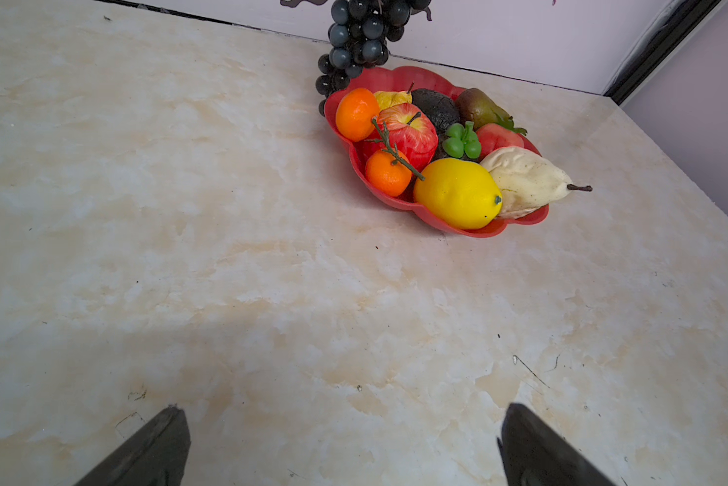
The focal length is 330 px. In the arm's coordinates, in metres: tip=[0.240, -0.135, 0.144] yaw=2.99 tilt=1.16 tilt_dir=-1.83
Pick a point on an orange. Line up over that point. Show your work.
Orange: at (356, 111)
Going straight down, the gripper lands at: (286, 477)
Error right in the picture ≈ 0.028 m
Error up in the picture ≈ 0.246 m
Picture right, in the arm's axes = (cos(yaw), sin(yaw)) = (cos(2.99), sin(2.99)) = (-0.989, 0.151)
Picture up, in the arm's axes = (-sin(yaw), cos(yaw)) = (-0.151, -0.989)
Move = error right × picture right + error up × picture up = 0.028 × (-0.989, 0.151) + 0.246 × (-0.151, -0.989) = (-0.065, -0.239) m
Goal = tip + move = (0.240, -0.135) + (-0.065, -0.239) = (0.175, -0.374) m
Distance to move = √((-0.065)² + (-0.239)²) = 0.248 m
Lined up to begin with (within 0.02 m)? 0.248 ≥ 0.02, so no
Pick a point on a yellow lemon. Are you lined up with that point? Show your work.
Yellow lemon: at (458, 191)
Going straight down, the gripper lands at: (286, 477)
Error right in the picture ≈ 0.120 m
Error up in the picture ≈ 0.185 m
Picture right, in the arm's axes = (cos(yaw), sin(yaw)) = (cos(2.99), sin(2.99)) = (-0.989, 0.151)
Picture up, in the arm's axes = (-sin(yaw), cos(yaw)) = (-0.151, -0.989)
Move = error right × picture right + error up × picture up = 0.120 × (-0.989, 0.151) + 0.185 × (-0.151, -0.989) = (-0.147, -0.165) m
Goal = tip + move = (0.240, -0.135) + (-0.147, -0.165) = (0.093, -0.300) m
Distance to move = √((-0.147)² + (-0.165)²) = 0.221 m
Lined up (within 0.02 m)? 0.221 ≥ 0.02, so no
